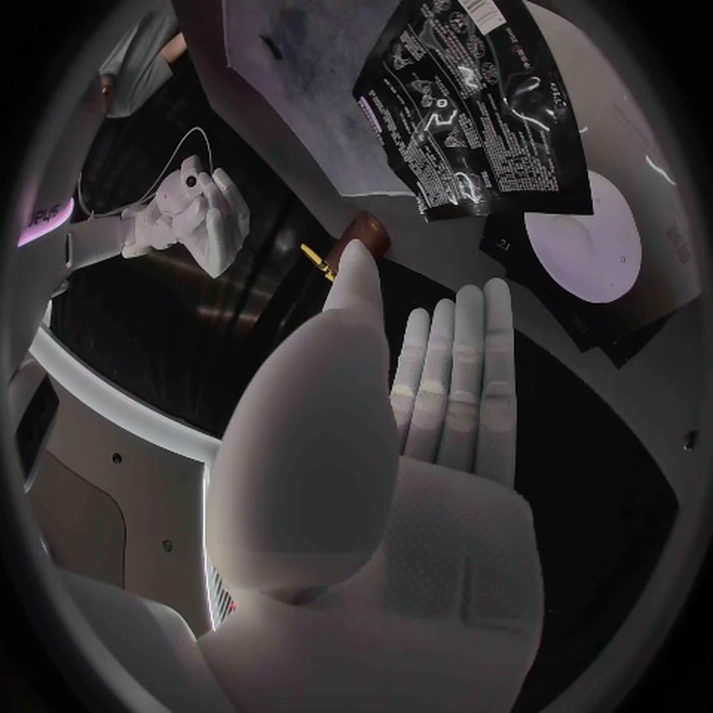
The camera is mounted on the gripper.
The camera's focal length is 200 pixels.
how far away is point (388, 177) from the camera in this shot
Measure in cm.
About 20 cm
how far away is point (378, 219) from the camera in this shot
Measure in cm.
About 33 cm
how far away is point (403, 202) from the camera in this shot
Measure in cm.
About 23 cm
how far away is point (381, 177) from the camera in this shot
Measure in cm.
About 22 cm
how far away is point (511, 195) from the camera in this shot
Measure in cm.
About 10 cm
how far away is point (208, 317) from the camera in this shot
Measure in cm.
About 120 cm
